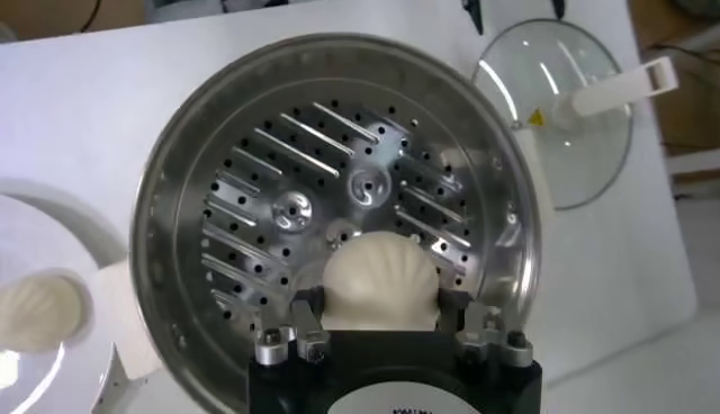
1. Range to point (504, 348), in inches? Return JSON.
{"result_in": 5.8}
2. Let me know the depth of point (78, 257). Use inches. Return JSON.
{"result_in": 15.7}
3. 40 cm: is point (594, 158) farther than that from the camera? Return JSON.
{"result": true}
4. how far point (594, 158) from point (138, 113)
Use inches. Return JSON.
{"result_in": 25.8}
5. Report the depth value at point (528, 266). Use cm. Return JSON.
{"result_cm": 30.1}
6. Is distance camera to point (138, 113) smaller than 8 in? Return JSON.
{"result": false}
